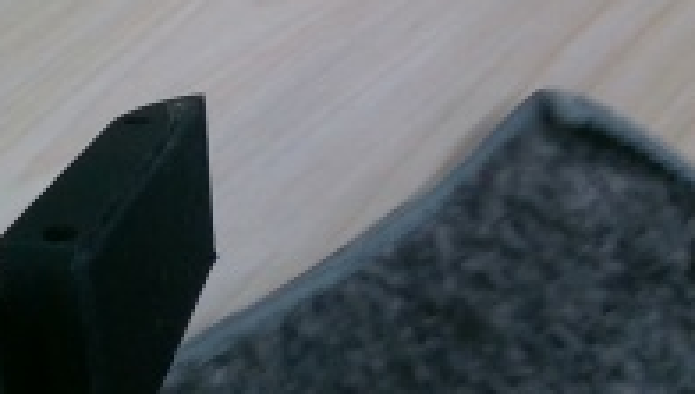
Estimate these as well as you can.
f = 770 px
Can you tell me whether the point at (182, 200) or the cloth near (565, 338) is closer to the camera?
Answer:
The point at (182, 200) sits closer.
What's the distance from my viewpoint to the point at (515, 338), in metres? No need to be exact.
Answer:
Estimated at 0.18 metres.
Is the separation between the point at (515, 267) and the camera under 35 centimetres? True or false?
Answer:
True.
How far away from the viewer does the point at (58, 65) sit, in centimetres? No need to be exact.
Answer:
Maybe 20 centimetres.
